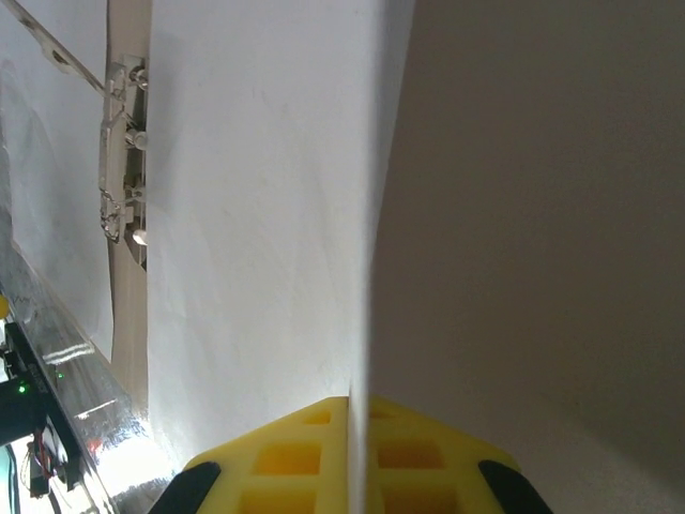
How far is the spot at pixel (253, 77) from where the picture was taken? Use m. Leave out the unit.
0.139
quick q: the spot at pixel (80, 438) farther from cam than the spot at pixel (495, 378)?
Yes
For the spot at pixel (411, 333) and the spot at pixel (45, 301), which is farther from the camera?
spot at pixel (45, 301)
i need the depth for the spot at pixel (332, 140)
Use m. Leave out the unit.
0.121
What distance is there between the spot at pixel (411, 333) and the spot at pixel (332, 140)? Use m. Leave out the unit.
0.059
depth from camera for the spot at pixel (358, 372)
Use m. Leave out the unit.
0.129
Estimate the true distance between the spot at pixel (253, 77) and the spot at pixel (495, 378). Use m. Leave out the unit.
0.118
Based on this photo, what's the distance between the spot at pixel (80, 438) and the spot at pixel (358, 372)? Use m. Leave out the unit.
0.367
